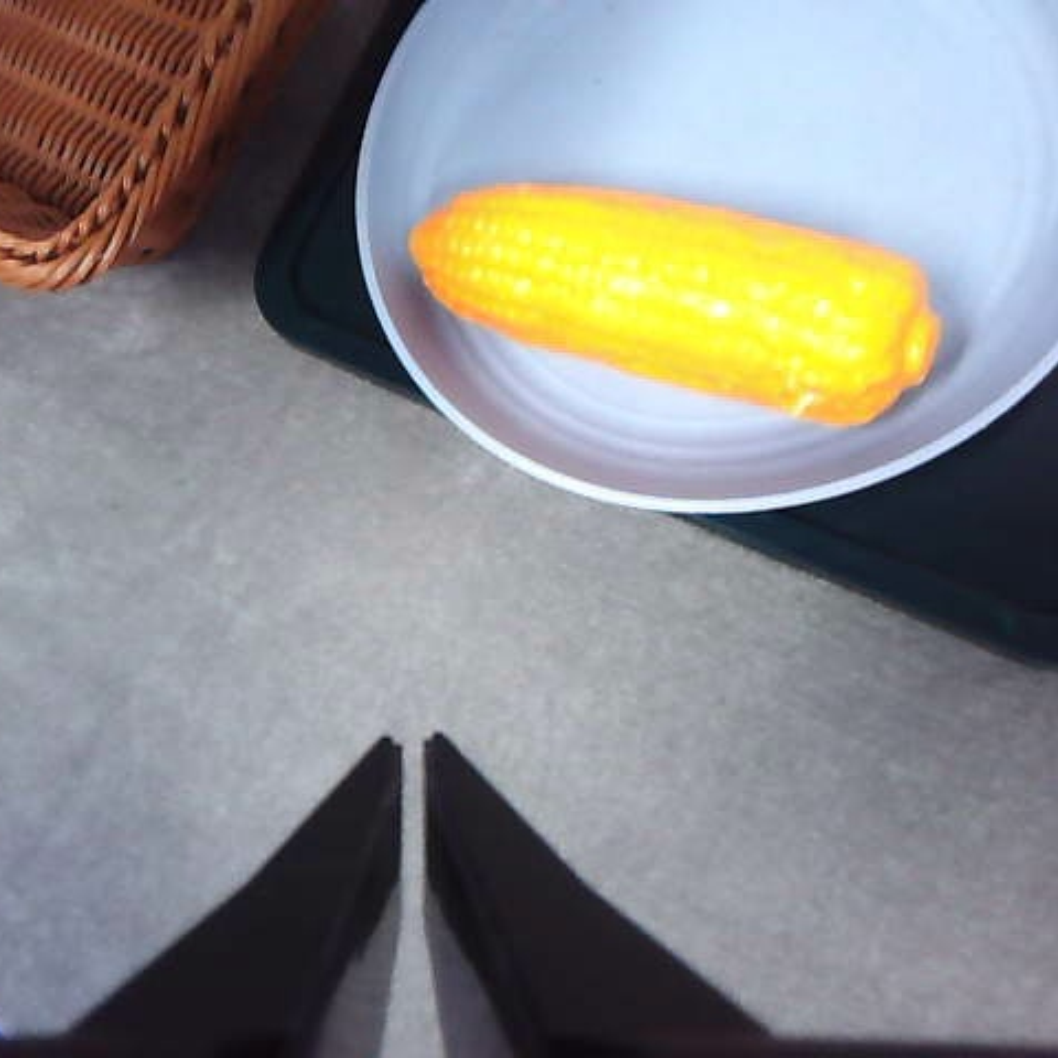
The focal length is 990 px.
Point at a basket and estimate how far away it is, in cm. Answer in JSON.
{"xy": [18, 124], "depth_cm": 35.7}
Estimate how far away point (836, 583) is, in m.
0.257
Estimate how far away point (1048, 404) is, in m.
0.251
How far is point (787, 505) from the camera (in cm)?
26.3
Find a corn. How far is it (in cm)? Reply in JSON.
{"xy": [679, 298], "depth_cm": 24.1}
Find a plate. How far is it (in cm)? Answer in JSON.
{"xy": [743, 89], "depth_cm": 29.0}
